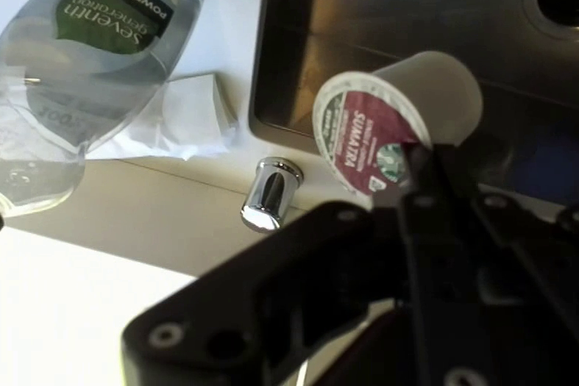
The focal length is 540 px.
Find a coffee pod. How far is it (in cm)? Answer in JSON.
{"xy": [403, 109], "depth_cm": 16.9}
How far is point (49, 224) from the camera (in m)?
0.503
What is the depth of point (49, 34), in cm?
27.2
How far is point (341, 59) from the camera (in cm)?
59.8
